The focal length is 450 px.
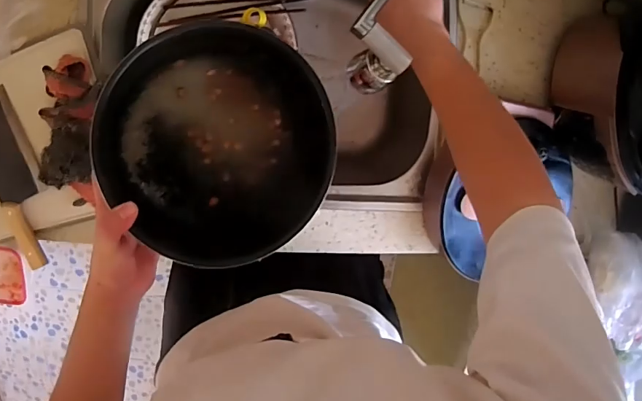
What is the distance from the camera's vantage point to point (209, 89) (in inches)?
19.54

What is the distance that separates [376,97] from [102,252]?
58.3 cm

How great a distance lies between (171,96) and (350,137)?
0.414 metres

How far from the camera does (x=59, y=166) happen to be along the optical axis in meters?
0.530

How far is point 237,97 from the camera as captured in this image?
0.503m

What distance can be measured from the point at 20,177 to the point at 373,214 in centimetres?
54.8

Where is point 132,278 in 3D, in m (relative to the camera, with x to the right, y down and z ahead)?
(-0.189, 0.082, 0.426)

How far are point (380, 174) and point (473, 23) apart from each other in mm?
354

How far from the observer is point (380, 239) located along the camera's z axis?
0.712 meters

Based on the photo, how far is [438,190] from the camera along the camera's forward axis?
702 millimetres

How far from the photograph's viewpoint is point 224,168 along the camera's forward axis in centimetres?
53.2

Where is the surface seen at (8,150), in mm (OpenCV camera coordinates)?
(-464, -75, 554)

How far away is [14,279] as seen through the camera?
1308 mm

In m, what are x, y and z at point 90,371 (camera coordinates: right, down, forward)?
(-0.227, 0.181, 0.396)

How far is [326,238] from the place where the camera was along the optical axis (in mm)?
691

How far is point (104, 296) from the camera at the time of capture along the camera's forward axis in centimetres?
40.5
